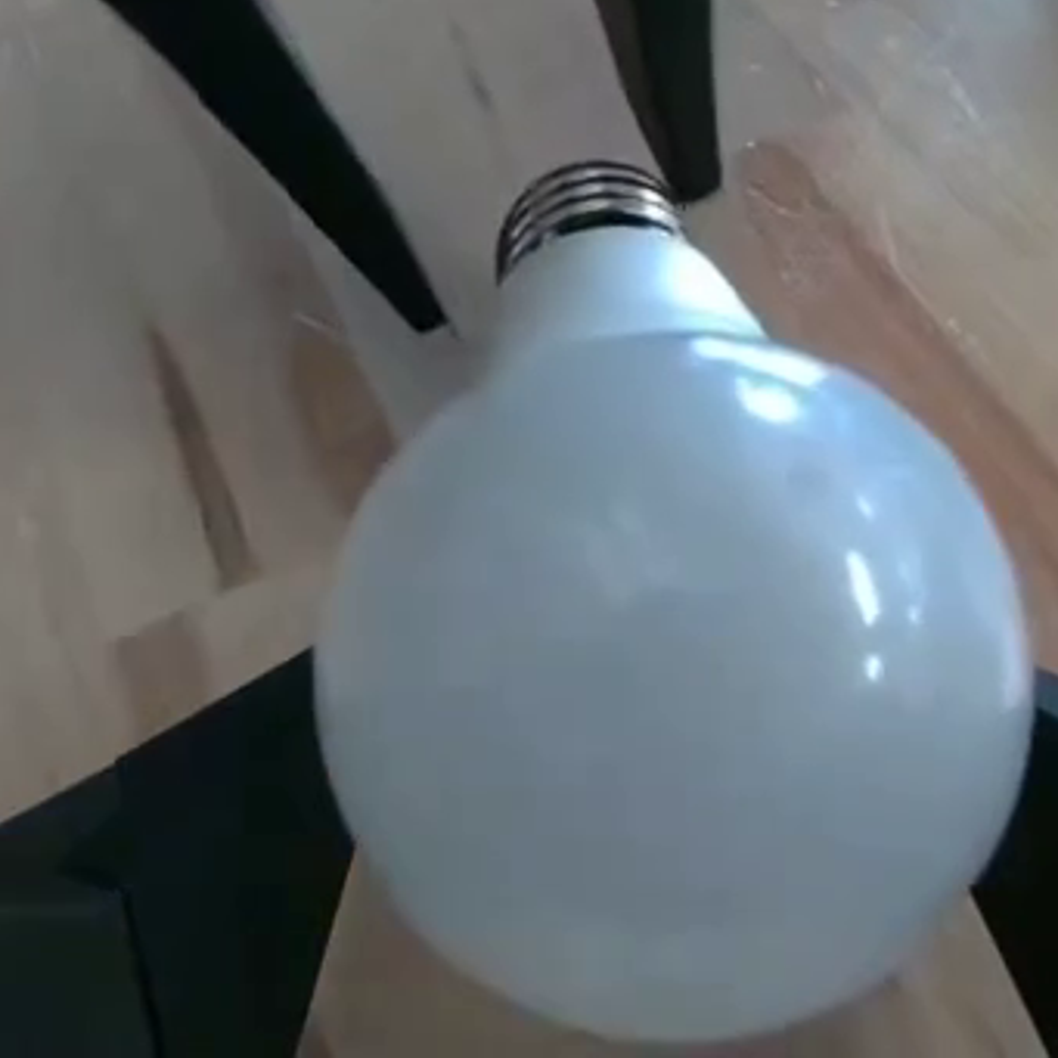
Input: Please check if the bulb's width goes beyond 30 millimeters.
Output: yes
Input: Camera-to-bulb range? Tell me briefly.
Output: Around 63 millimeters.
